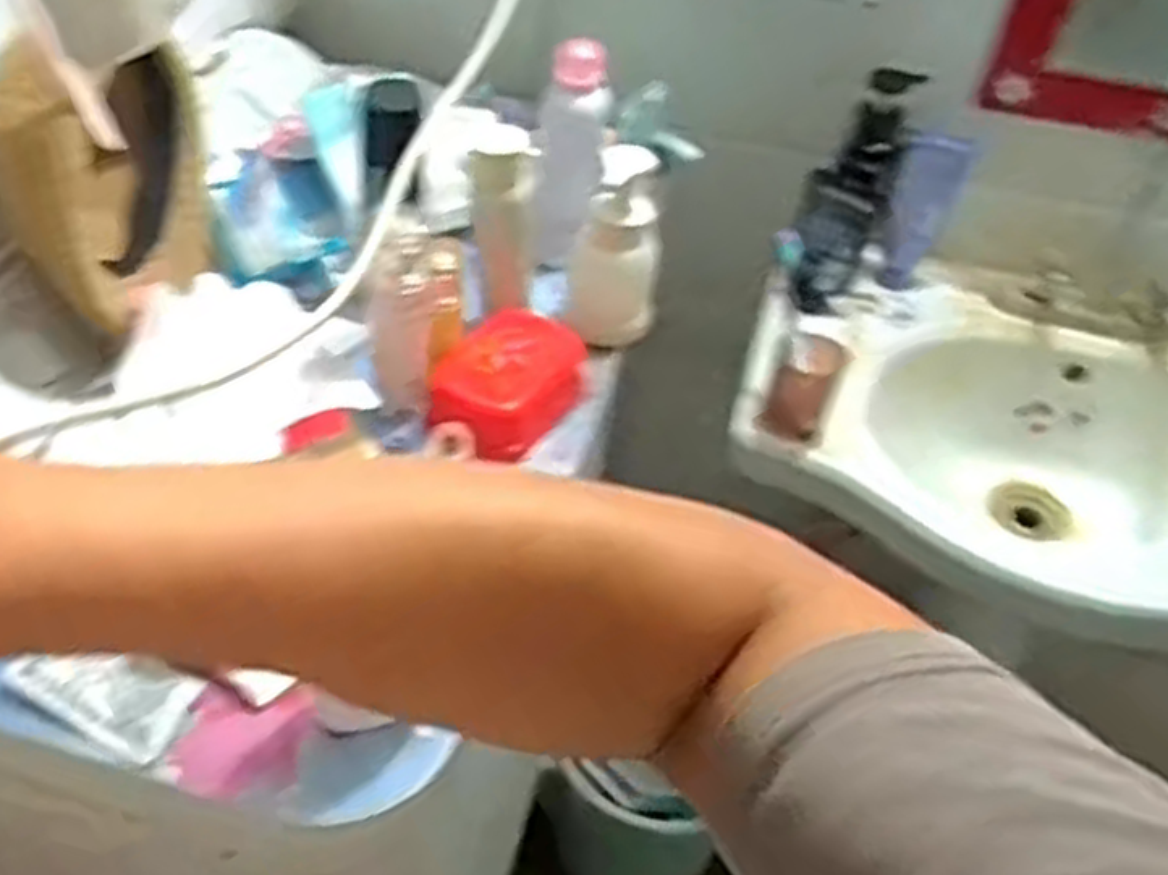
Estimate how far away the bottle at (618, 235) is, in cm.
95.3
